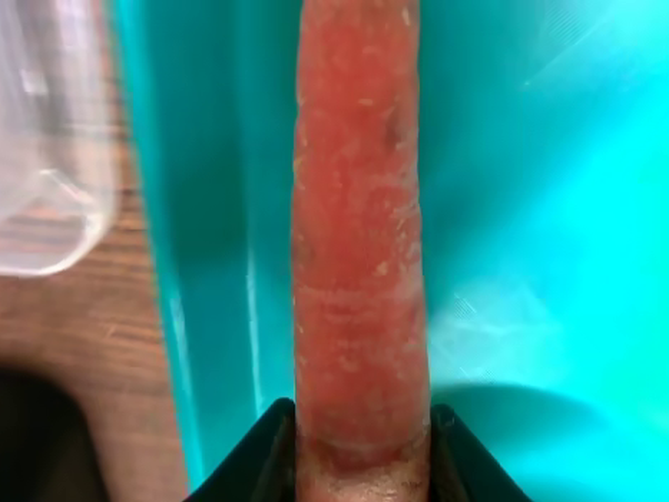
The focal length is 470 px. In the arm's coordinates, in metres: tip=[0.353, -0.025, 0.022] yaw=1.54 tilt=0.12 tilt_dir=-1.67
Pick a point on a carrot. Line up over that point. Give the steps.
Carrot: at (357, 258)
Where the gripper would land: (359, 424)
Offset right in the picture ≈ 0.000 m
Offset up in the picture ≈ 0.039 m
Picture right, in the arm's axes = (cos(yaw), sin(yaw)) = (cos(1.54), sin(1.54)) = (0.031, 1.000)
Picture up, in the arm's axes = (-sin(yaw), cos(yaw)) = (-1.000, 0.031)
Move = offset right × picture right + offset up × picture up = 0.000 × (0.031, 1.000) + 0.039 × (-1.000, 0.031) = (-0.039, 0.001) m
Goal = tip + move = (0.353, -0.025) + (-0.039, 0.001) = (0.314, -0.024) m
Length of the move = √((-0.039)² + 0.001²) = 0.039 m
Lined up before moving (within 0.02 m)? 0.039 ≥ 0.02, so no
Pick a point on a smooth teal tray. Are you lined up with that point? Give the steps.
Smooth teal tray: at (622, 121)
Where the gripper would land: (359, 424)
Offset right in the picture ≈ 0.046 m
Offset up in the picture ≈ 0.057 m
Picture right, in the arm's axes = (cos(yaw), sin(yaw)) = (cos(1.54), sin(1.54)) = (0.031, 1.000)
Picture up, in the arm's axes = (-sin(yaw), cos(yaw)) = (-1.000, 0.031)
Move = offset right × picture right + offset up × picture up = 0.046 × (0.031, 1.000) + 0.057 × (-1.000, 0.031) = (-0.056, 0.048) m
Goal = tip + move = (0.353, -0.025) + (-0.056, 0.048) = (0.297, 0.023) m
Length of the move = √((-0.056)² + 0.048²) = 0.074 m
Lined up (within 0.02 m)? 0.074 ≥ 0.02, so no
